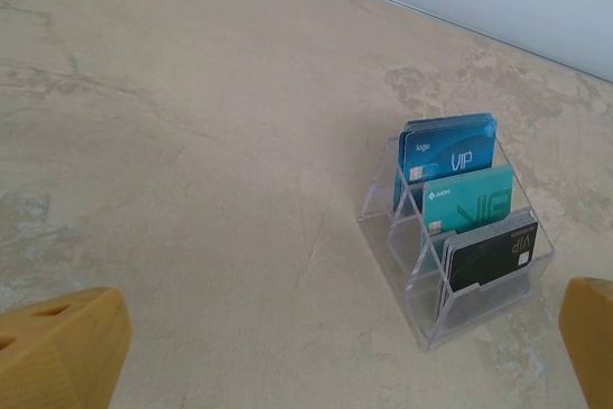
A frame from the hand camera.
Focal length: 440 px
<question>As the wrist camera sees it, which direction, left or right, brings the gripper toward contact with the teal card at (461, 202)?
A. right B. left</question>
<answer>A.</answer>
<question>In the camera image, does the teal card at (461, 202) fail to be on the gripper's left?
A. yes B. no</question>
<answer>A.</answer>
